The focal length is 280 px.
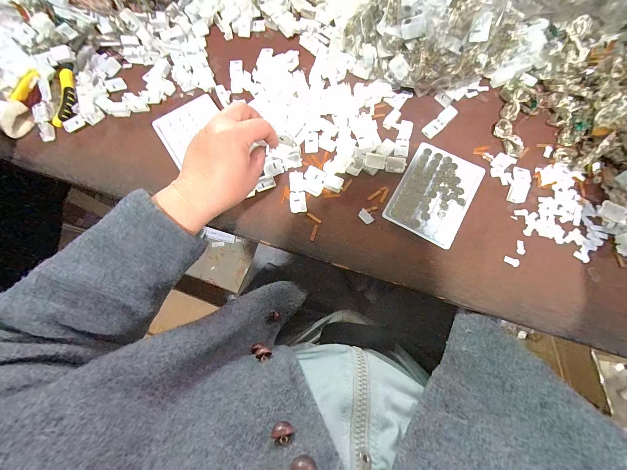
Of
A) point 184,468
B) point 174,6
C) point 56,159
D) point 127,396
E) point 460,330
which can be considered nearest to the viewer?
point 184,468

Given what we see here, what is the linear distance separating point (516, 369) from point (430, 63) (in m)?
0.345

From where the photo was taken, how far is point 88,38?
18.23 inches

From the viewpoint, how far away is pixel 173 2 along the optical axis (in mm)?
493

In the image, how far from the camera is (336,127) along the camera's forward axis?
413 millimetres

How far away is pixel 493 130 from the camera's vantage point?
0.407m

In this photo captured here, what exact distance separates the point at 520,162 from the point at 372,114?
219 mm

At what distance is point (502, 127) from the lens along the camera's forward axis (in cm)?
40.4

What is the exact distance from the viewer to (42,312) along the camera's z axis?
22.8cm

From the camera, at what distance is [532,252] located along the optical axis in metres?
0.362

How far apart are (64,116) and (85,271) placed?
354 millimetres

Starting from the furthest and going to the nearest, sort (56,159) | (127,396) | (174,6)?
1. (174,6)
2. (56,159)
3. (127,396)

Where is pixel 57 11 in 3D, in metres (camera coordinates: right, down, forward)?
(-0.405, -0.353, 0.447)

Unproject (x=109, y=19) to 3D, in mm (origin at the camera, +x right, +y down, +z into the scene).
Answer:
(-340, -360, 472)

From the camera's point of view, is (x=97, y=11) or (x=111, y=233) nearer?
(x=111, y=233)

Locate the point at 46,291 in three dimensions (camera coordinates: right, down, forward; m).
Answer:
(-0.221, 0.047, 0.234)

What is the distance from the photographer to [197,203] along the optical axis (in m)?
0.269

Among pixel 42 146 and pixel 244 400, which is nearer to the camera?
pixel 244 400

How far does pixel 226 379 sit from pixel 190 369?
0.035 m

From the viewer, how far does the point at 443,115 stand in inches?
16.50

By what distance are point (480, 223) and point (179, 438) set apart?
1.283 feet

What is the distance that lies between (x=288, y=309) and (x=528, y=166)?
38.6 cm

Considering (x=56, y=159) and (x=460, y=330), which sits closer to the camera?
(x=460, y=330)
